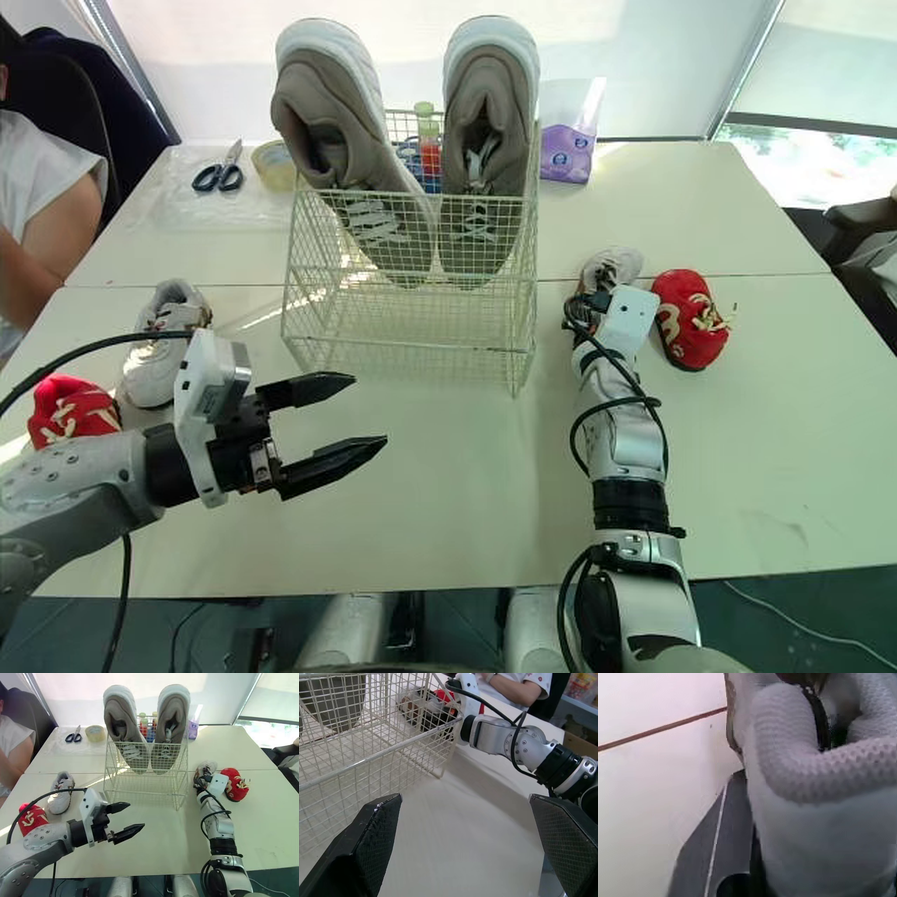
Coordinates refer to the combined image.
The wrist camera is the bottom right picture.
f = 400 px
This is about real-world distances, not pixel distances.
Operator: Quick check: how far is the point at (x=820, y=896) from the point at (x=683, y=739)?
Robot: I'd say 10.3 centimetres.
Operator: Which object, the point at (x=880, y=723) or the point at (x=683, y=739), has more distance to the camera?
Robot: The point at (x=683, y=739), by depth.
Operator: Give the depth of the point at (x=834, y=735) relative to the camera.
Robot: 6.9 centimetres.
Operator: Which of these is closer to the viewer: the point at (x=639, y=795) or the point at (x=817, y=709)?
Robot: The point at (x=817, y=709) is nearer.
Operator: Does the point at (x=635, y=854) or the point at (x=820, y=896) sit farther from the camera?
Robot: Looks like the point at (x=635, y=854).
